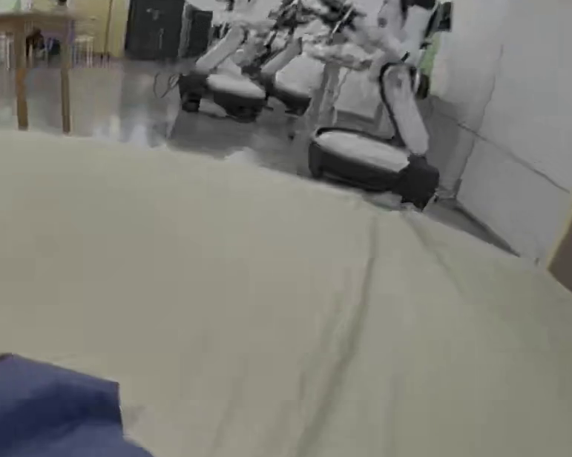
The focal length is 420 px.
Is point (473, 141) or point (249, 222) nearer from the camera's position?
point (249, 222)

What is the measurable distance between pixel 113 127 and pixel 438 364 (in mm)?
2828

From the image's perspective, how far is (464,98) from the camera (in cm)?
300.6

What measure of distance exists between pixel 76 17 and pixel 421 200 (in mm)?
1864

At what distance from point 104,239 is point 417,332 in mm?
336

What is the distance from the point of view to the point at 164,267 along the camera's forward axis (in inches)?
15.29

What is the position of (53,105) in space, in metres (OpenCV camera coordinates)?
(-1.866, -1.171, 3.198)

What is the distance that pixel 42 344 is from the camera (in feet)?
0.825

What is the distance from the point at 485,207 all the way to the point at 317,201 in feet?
7.903

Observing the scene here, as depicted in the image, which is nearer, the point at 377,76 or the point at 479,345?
the point at 479,345

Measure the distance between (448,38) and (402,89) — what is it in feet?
5.004

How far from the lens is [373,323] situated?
411 millimetres

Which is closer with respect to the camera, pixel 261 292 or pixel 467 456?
pixel 467 456

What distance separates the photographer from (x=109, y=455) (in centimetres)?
18.2

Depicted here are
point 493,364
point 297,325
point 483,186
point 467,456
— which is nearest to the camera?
point 467,456

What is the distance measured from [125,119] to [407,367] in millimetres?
3092

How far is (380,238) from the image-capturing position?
2.095 feet

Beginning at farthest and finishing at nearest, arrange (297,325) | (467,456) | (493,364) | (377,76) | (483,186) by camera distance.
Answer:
(483,186) > (377,76) > (493,364) > (297,325) > (467,456)

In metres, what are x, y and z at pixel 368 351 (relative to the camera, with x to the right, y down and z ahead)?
(0.076, 0.104, 0.365)

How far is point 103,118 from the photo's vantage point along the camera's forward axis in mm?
2974

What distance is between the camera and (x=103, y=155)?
66.8 cm

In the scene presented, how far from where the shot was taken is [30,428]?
17.1 centimetres

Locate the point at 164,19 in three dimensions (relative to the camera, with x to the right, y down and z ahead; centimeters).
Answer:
(-188.4, -394.4, 712.6)
